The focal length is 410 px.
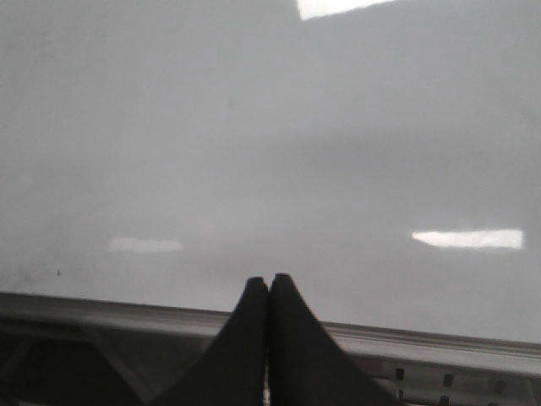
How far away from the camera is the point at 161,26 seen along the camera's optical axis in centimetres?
30.6

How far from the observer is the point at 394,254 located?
0.260 meters

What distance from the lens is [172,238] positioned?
30.2cm

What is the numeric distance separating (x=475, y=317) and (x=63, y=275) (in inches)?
11.65

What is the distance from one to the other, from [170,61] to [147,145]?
0.064 m

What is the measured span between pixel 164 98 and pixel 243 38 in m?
0.072

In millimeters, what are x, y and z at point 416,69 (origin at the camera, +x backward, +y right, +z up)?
(-256, 88, 77)

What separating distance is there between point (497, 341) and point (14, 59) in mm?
409

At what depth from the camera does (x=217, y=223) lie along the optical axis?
29.2 centimetres

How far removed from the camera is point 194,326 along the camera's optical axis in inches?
11.60

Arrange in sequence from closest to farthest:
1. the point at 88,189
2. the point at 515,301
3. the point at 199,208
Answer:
the point at 515,301 → the point at 199,208 → the point at 88,189

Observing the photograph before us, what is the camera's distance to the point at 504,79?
0.243 meters

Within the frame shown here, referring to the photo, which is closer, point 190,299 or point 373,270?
point 373,270

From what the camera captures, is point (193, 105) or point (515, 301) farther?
point (193, 105)

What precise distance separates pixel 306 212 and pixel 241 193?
0.048 meters

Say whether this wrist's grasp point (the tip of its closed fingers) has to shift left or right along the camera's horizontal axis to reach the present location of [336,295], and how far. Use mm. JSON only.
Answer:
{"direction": "right", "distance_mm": 40}

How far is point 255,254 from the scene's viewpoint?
0.934ft

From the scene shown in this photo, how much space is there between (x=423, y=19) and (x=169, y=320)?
0.263 metres

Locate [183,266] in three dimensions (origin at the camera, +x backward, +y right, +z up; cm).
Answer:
(-29.9, -6.6, -5.2)

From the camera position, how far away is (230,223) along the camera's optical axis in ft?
0.951

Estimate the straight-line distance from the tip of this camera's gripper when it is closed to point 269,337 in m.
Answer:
0.028

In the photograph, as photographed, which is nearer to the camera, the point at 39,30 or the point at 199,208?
the point at 199,208

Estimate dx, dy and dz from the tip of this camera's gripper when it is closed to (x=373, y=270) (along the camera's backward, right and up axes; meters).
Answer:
(-0.147, 0.063, -0.016)

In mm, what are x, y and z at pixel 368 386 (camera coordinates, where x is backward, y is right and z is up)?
(-65, 15, -30)

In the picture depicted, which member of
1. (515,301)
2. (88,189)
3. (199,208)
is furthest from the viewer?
(88,189)

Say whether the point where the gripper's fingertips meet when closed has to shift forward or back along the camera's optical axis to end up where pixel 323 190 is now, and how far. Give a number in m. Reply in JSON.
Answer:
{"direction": "forward", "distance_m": 0.155}

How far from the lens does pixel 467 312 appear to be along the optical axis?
249mm
